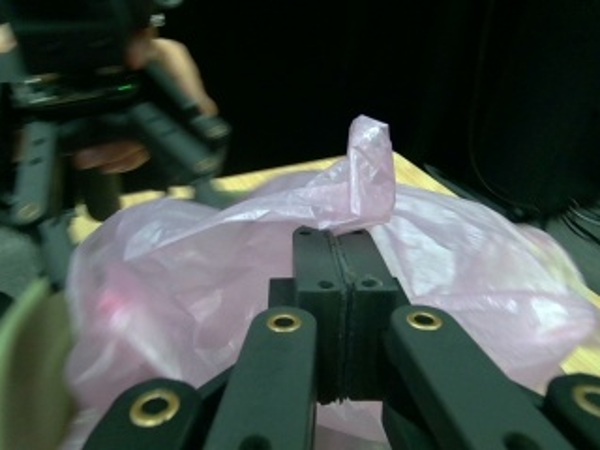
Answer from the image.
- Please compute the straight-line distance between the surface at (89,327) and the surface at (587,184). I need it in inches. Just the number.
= 82.6
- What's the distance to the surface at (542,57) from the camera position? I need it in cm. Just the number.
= 139.4
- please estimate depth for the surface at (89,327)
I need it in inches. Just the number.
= 5.3
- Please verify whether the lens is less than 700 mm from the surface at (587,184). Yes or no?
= no
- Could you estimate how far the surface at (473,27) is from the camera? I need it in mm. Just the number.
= 1463
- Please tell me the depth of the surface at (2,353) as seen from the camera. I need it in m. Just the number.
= 0.161
